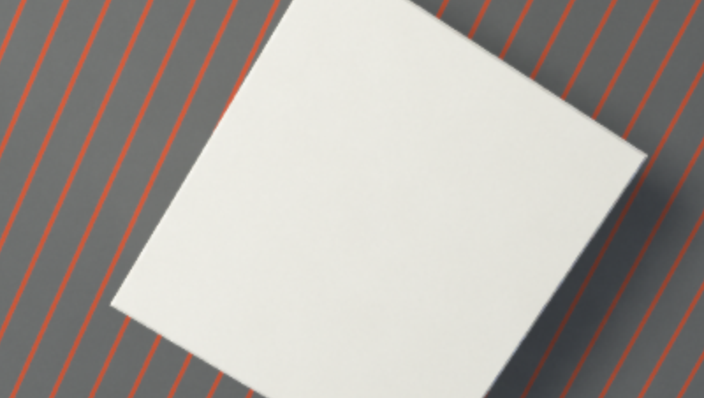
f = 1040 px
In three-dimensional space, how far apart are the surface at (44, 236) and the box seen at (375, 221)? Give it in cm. approximately 10.5 centimetres
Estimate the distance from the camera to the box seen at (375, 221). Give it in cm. approximately 24.2 centimetres
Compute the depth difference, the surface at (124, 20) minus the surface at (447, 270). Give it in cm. approximately 4.2 centimetres
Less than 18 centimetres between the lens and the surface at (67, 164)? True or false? false
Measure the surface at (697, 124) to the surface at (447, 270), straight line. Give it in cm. approximately 9.6 centimetres
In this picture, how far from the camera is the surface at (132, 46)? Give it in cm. approximately 28.7 centimetres
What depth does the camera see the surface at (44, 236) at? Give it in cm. approximately 29.3 centimetres
